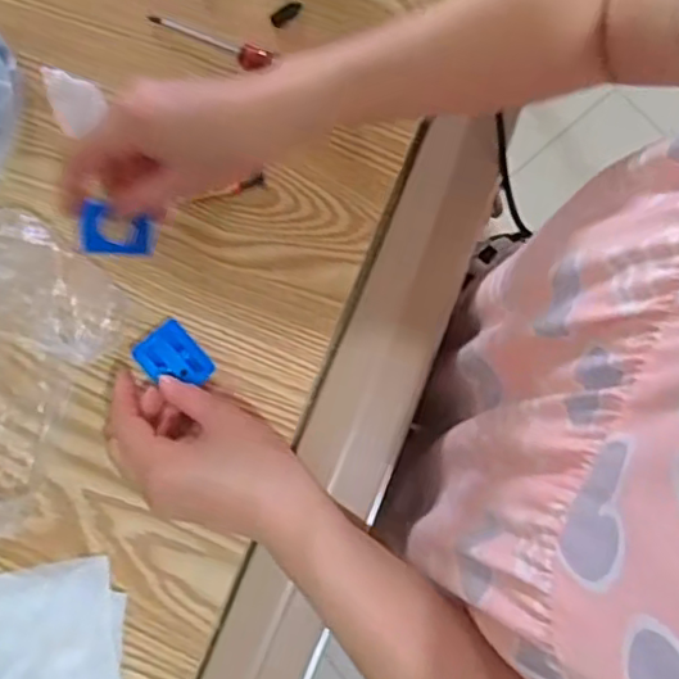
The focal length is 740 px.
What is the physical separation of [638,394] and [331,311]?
0.22 m

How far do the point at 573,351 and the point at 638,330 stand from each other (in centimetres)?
5.7

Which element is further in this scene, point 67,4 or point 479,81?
point 67,4

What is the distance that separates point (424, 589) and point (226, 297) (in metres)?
0.21

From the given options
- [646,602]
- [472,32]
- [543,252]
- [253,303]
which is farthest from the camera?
[253,303]

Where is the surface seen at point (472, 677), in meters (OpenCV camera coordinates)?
(0.066, 0.165, 0.399)

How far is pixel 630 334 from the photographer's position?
32.8 cm

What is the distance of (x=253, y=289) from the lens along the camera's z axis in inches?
19.25

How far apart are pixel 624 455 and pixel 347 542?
0.541 feet

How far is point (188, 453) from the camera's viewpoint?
0.40 m

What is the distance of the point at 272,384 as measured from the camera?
0.48 m

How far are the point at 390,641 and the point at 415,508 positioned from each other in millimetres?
157

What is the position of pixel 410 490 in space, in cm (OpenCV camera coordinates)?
(5.1, 10.8, 57.0)

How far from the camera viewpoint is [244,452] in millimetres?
410

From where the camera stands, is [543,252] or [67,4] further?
[67,4]

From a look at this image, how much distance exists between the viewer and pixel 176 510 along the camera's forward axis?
1.359ft

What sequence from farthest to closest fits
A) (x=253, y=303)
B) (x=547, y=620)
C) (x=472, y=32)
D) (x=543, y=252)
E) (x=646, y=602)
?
(x=253, y=303), (x=543, y=252), (x=472, y=32), (x=547, y=620), (x=646, y=602)

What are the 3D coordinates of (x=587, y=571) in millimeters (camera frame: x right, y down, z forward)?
(96, 88, 306)

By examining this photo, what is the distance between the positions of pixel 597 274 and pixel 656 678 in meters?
0.17

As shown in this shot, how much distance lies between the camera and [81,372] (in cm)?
48.3

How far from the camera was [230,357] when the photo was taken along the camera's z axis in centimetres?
48.5

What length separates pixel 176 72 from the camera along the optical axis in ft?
1.67

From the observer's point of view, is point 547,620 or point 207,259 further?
point 207,259
